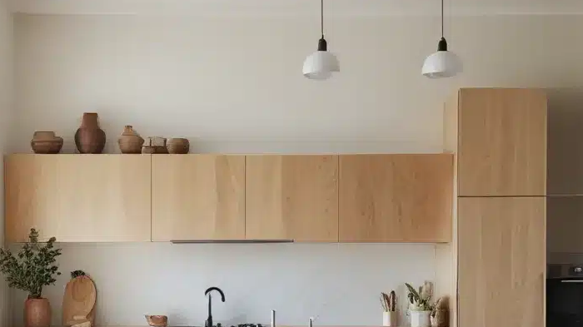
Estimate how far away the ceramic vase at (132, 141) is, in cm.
528.5
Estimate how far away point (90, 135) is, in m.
5.340
